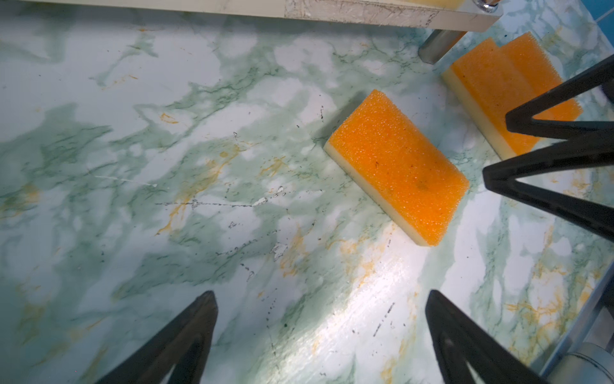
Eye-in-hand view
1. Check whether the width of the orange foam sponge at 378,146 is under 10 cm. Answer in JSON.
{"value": true}
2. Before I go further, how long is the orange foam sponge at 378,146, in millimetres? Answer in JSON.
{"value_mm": 115}
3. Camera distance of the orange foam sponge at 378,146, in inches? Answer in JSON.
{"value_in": 6.9}
